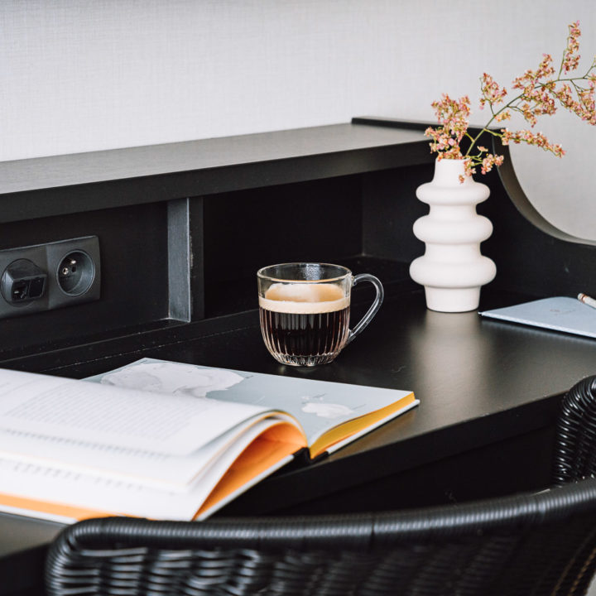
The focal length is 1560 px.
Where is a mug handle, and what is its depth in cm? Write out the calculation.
Position in the image: (372, 306)
Opposite edges: (347, 344), (374, 276)
Span in pixels = √((374 - 347)² + (344 - 276)²) = 73 px
True span ≈ 6.9 cm
Depth = focal length × true span / span in pixels = 1560 × 6.9 / 73 = 147.5 cm
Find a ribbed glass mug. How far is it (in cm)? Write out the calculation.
Position in the image: (310, 310)
Opposite edges: (261, 325), (382, 289)
Span in pixels = √((382 - 261)² + (325 - 289)²) = 126 px
True span ≈ 11.4 cm
Depth = focal length × true span / span in pixels = 1560 × 11.4 / 126 = 141.1 cm
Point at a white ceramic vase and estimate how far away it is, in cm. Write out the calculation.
Position in the image: (453, 240)
Opposite edges: (449, 159), (453, 311)
Span in pixels = √((453 - 449)² + (311 - 159)²) = 152 px
True span ≈ 15.8 cm
Depth = focal length × true span / span in pixels = 1560 × 15.8 / 152 = 162.2 cm
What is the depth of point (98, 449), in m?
1.10
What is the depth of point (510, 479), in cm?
135.6
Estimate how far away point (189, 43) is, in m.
1.70
